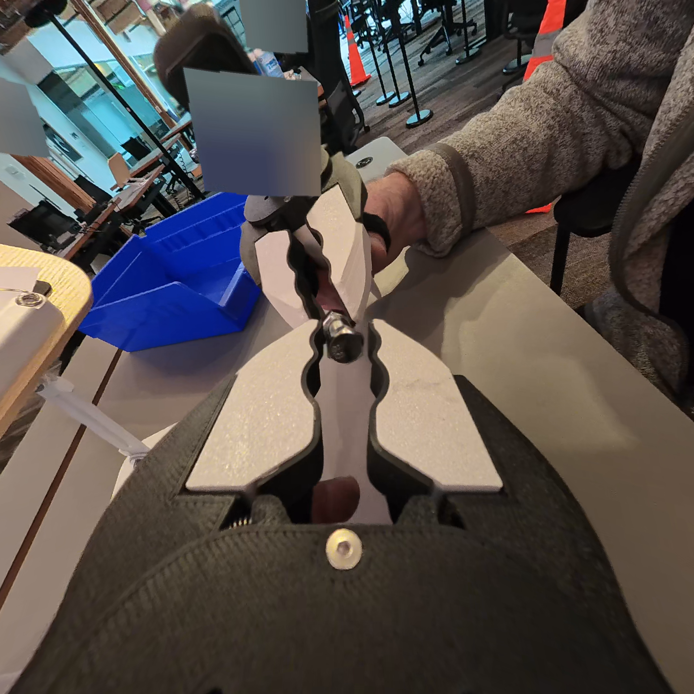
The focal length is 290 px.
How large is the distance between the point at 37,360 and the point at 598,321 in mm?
483

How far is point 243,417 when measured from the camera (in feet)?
0.258

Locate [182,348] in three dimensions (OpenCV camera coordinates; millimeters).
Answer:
(-243, 2, 430)

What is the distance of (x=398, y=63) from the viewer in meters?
4.094

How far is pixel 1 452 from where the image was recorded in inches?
92.86

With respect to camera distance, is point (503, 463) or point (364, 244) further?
point (364, 244)

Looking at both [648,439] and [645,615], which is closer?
[645,615]

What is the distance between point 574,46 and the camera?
0.248m

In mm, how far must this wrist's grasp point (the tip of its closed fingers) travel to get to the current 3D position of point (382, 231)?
101

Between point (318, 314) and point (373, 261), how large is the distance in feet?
0.223

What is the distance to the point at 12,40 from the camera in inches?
175.49

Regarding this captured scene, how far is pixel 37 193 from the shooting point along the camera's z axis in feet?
14.323

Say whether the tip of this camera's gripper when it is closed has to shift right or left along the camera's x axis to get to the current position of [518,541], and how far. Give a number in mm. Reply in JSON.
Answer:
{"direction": "right", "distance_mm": 32}

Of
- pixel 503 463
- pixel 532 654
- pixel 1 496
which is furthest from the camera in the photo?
pixel 1 496

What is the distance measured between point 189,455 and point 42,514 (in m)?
0.459

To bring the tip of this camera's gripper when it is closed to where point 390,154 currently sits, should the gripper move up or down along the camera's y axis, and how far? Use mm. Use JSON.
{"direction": "up", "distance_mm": 334}

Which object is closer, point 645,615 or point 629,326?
point 645,615

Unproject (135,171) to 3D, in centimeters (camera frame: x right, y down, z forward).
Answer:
(-238.3, -197.6, 327.9)

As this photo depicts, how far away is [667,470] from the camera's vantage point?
14.8 cm

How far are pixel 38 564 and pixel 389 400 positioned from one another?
443 millimetres

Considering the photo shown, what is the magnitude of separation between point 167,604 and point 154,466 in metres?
0.031

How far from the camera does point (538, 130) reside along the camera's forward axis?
10.36 inches

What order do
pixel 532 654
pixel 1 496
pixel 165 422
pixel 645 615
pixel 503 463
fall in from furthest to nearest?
pixel 1 496 → pixel 165 422 → pixel 645 615 → pixel 503 463 → pixel 532 654

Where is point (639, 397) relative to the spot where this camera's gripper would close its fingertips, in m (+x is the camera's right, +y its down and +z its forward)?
(0.171, 0.040, 0.028)

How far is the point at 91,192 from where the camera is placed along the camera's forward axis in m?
3.751

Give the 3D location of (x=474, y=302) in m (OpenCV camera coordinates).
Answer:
(0.113, -0.040, 0.259)

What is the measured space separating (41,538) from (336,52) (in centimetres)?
235.5
